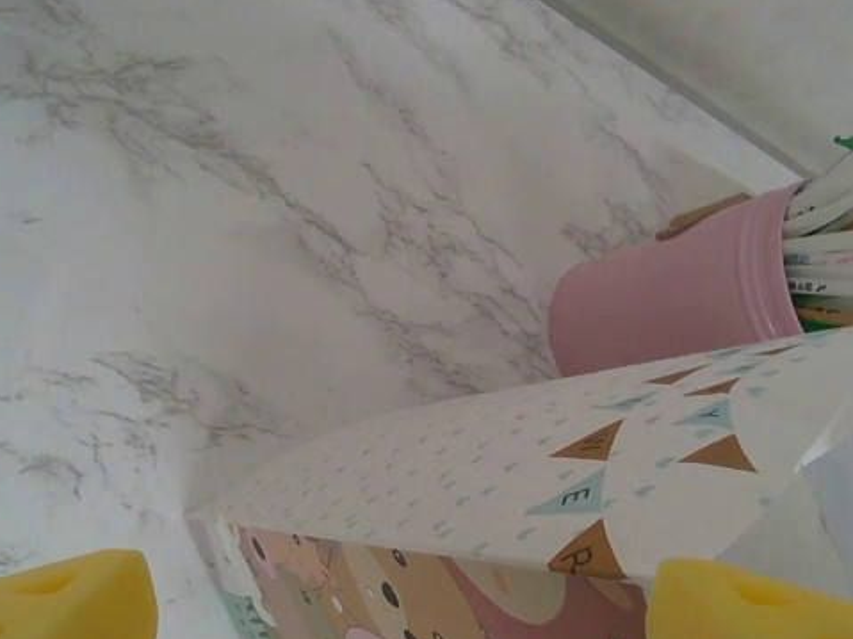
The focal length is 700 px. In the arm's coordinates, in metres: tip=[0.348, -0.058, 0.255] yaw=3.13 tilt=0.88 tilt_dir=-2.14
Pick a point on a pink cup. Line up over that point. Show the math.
Pink cup: at (706, 289)
Where the gripper would land: (103, 538)
Offset right in the image ≈ 0.262 m
Offset up in the image ≈ 0.128 m
Image right, in the arm's axes = (cos(yaw), sin(yaw)) = (cos(3.13), sin(3.13)) = (-1.000, 0.012)
Image up, in the arm's axes = (-sin(yaw), cos(yaw)) = (-0.012, -1.000)
Move = offset right × image right + offset up × image up = 0.262 × (-1.000, 0.012) + 0.128 × (-0.012, -1.000) = (-0.264, -0.125) m
Target = tip + move = (0.348, -0.058) + (-0.264, -0.125) = (0.084, -0.183) m
Length of the move = √((-0.264)² + (-0.125)²) = 0.292 m
Lined up already (within 0.02 m)? 0.292 ≥ 0.02, so no
